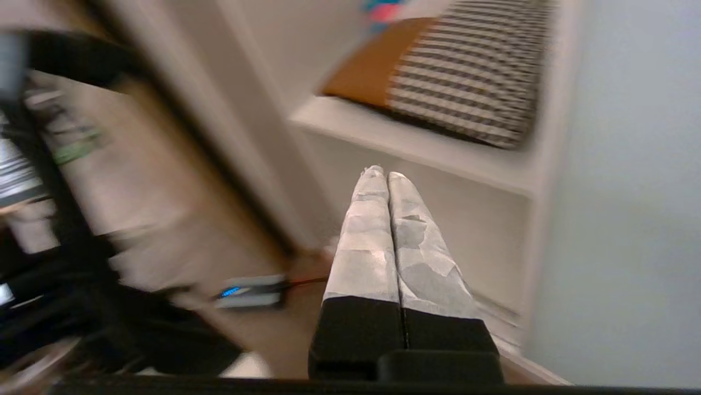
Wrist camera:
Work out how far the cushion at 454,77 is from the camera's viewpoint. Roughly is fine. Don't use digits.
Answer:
Twenty-four inches.
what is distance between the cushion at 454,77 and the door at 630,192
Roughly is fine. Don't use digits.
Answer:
Thirteen inches.
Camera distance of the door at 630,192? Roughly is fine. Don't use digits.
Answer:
Fifteen inches.
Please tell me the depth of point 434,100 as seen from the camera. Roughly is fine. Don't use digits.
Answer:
Twenty-four inches.
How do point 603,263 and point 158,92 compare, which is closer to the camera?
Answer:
Point 603,263.
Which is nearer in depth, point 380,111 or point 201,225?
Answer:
Point 380,111.
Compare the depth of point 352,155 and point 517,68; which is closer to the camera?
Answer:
Point 517,68.
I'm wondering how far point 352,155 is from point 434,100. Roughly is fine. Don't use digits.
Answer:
Eighteen inches.
